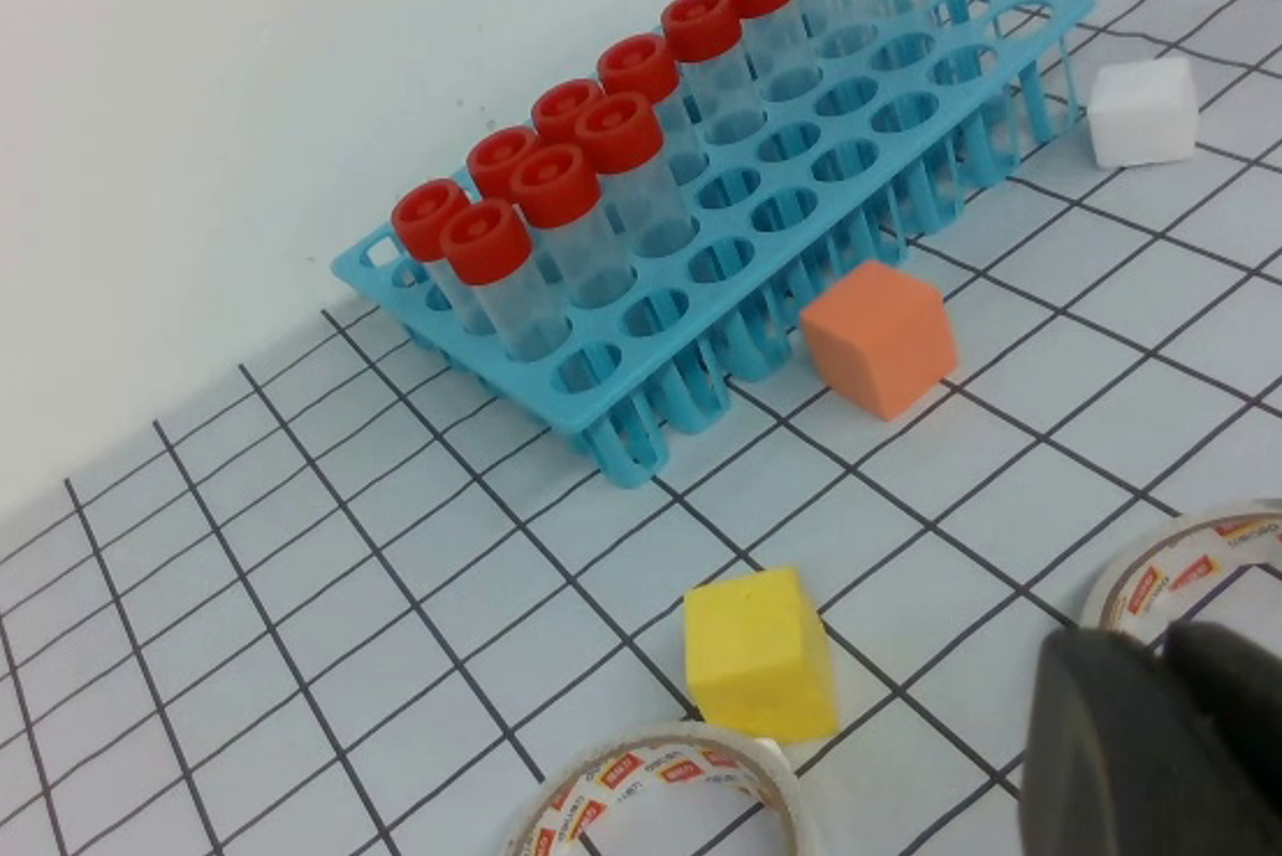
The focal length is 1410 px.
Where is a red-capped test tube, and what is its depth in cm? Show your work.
Position in the image: (557, 189)
Edges: (538, 151), (612, 300)
Size in pixels = √((612 − 538)² + (300 − 151)²) = 166 px
Physical size ≈ 6.2 cm
Depth = focal length × physical size / size in pixels = 1410 × 6.2 / 166 = 52.7 cm
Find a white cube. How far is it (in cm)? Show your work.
Position in the image: (1144, 103)
Edges: (1137, 63), (1149, 164)
Size in pixels = √((1149 − 1137)² + (164 − 63)²) = 102 px
Physical size ≈ 3.9 cm
Depth = focal length × physical size / size in pixels = 1410 × 3.9 / 102 = 53.9 cm
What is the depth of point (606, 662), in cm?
45.6
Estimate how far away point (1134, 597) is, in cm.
39.5
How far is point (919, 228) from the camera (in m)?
0.567
